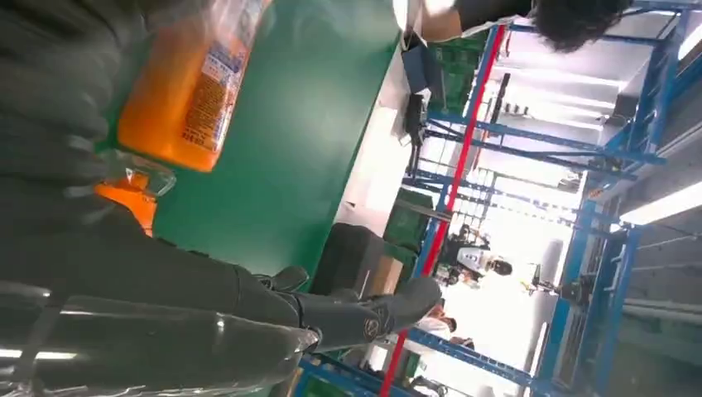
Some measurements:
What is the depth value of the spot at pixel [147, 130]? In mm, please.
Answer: 291
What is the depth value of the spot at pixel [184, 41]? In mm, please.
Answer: 296
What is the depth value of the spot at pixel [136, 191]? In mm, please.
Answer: 303
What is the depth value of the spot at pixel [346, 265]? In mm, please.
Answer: 847
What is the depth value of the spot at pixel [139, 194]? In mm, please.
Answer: 304
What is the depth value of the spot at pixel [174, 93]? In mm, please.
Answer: 292
